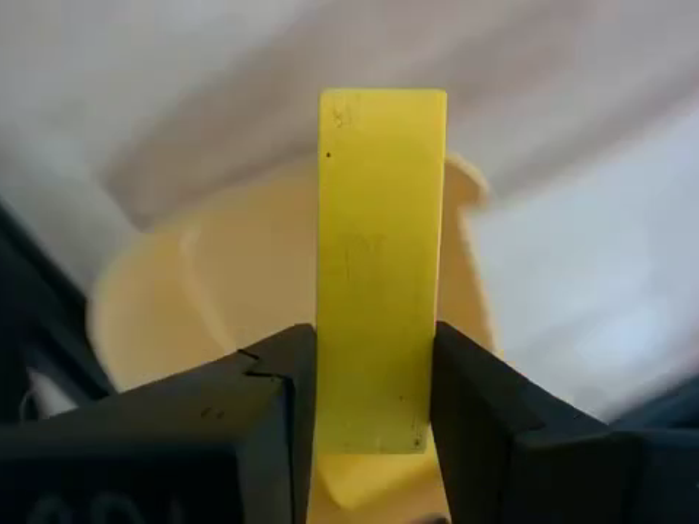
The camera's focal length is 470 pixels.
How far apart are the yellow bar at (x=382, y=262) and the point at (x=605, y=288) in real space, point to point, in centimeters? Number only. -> 16.4
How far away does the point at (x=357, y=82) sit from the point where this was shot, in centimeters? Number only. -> 16.2
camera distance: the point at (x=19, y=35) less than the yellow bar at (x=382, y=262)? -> No.
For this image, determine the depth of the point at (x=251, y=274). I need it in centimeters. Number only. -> 18.1
